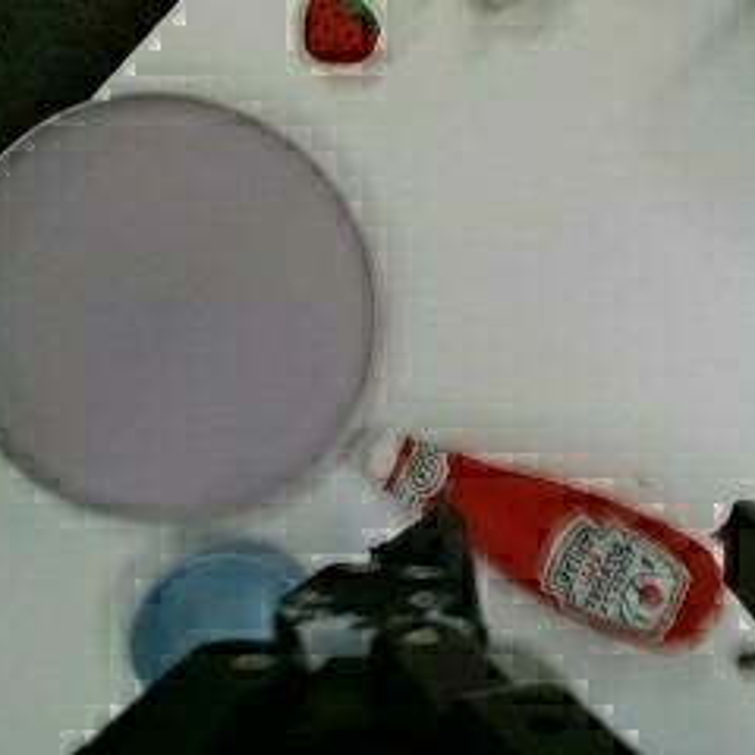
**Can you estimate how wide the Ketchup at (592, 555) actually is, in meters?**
Approx. 0.060 meters.

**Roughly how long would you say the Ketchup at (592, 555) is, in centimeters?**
Approx. 21.5 centimeters.

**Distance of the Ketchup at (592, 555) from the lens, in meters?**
Approx. 0.537 meters.

